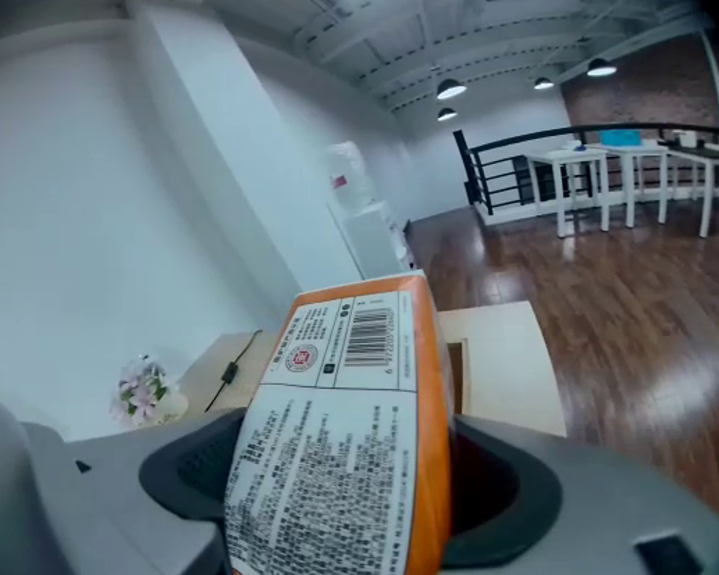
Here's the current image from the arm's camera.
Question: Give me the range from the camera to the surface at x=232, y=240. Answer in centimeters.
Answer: 84.6 centimeters

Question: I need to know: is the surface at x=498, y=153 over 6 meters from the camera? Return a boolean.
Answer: false

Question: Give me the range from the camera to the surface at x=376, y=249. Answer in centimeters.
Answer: 140.6 centimeters

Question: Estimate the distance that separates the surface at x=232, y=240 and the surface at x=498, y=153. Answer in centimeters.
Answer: 385.7 centimeters

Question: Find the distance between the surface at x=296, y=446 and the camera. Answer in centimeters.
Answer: 6.3 centimeters

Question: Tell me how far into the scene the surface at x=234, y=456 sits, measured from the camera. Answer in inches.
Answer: 2.0 inches

